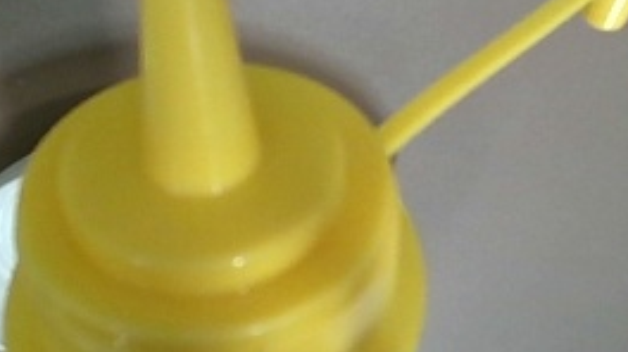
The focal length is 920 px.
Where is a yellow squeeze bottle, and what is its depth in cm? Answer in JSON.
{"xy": [215, 303], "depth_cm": 8.3}
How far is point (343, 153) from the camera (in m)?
0.09
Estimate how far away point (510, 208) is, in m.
0.45
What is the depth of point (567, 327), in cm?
55.8
